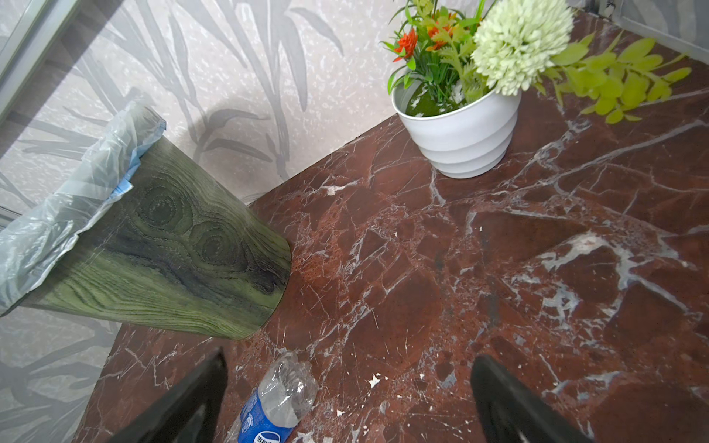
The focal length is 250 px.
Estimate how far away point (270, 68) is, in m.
0.426
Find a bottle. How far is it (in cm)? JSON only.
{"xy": [279, 403], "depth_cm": 25.9}
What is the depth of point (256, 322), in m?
0.378
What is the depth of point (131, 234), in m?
0.236
